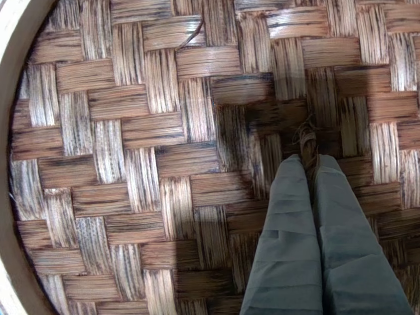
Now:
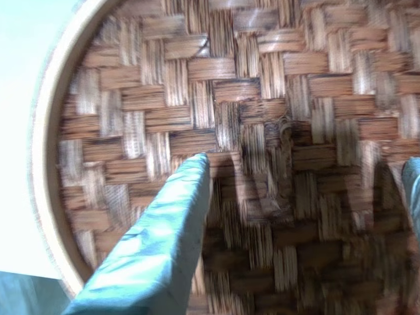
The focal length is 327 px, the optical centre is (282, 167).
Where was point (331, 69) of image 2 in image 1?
[364, 60]
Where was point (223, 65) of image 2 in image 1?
[223, 56]
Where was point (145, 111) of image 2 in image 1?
[121, 120]
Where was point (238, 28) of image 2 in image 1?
[241, 6]
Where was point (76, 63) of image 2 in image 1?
[24, 58]
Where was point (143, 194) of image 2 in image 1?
[126, 229]
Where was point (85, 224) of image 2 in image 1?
[52, 268]
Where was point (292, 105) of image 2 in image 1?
[316, 107]
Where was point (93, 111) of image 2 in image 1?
[51, 121]
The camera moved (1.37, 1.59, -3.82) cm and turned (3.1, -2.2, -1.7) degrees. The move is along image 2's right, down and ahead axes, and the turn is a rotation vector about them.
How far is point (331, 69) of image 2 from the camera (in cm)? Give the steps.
In image 1: (364, 60)
Lens distortion: small
Corrected for the turn = (364, 60) rotated by (-3.1, 2.2, 1.7) degrees = (379, 81)
Shift in x = 379 − 331 = 48 px
Pixels from centre = 379 − 282 = 97 px
Depth = (focal length × move right − pixels from centre × move ahead) ÷ shift = (327 × 1.37 − 97 × (-3.82)) ÷ 48 = (447.99 − (-370.54)) ÷ 48 = 818.53 ÷ 48 = 17.1 cm
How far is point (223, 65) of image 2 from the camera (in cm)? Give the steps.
In image 1: (223, 56)
Lens distortion: small
Corrected for the turn = (223, 56) rotated by (-3.1, 2.2, 1.7) degrees = (240, 75)
Shift in x = 240 − 223 = 17 px
Pixels from centre = 240 − 282 = -42 px
Depth = (focal length × move right − pixels from centre × move ahead) ÷ shift = (327 × 1.37 − (-42) × (-3.82)) ÷ 17 = (447.99 − 160.44) ÷ 17 = 287.55 ÷ 17 = 16.9 cm
